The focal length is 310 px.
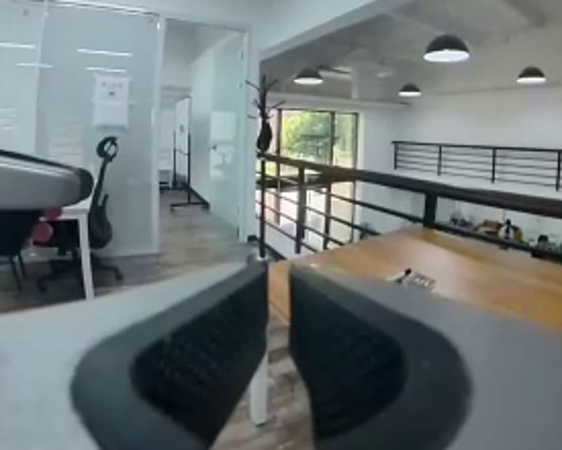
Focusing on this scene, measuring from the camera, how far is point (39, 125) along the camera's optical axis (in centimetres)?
211.0

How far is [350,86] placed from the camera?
5.384 m

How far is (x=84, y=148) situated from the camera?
2364 millimetres

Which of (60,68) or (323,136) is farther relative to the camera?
(323,136)

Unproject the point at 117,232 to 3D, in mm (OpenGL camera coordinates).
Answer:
(-1495, -131, -2753)

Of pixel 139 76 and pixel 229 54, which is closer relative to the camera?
pixel 139 76

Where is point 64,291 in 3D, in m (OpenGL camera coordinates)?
(-1.570, -0.585, -2.120)

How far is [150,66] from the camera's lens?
7.860ft

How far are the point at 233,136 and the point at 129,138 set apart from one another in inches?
44.59

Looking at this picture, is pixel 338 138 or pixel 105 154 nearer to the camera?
pixel 105 154

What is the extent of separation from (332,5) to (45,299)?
9.834ft

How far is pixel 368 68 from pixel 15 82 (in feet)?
18.184

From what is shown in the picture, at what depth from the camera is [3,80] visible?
71.77 inches

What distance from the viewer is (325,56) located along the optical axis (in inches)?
192.05

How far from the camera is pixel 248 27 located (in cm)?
266.3

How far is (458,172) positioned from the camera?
6106 mm

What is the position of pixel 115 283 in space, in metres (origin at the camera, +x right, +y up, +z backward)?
(-1.298, -0.522, -2.409)

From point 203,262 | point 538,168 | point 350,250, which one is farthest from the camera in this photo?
point 538,168

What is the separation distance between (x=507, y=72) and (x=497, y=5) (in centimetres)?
164.3

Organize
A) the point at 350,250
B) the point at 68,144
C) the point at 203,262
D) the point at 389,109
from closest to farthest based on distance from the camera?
1. the point at 350,250
2. the point at 68,144
3. the point at 203,262
4. the point at 389,109

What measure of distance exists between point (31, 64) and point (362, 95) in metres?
5.309

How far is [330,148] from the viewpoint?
6.414 m

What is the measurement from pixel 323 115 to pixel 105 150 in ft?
16.112
